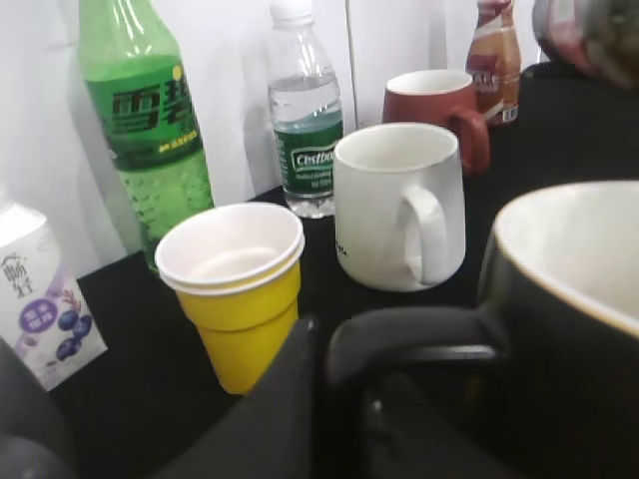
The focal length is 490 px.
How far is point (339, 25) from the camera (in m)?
0.448
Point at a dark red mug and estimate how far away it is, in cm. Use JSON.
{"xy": [439, 105], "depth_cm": 38.8}
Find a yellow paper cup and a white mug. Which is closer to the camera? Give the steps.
Yellow paper cup: at (235, 289), depth: about 20.1 cm
White mug: at (399, 205), depth: about 27.4 cm
Compare the depths: 20.1 < 27.4
Closer to the camera: yellow paper cup
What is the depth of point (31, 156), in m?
0.318
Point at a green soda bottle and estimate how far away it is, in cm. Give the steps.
Pixel: (145, 120)
Opposite edges: (105, 140), (194, 110)
Size in the image = sqrt((194 - 105)^2 + (140 - 110)^2) = 94 px
Actual size: about 5.3 cm
Distance = focal length * actual size / size in the image = 490 * 5.3 / 94 = 27.6 cm
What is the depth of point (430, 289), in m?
0.301
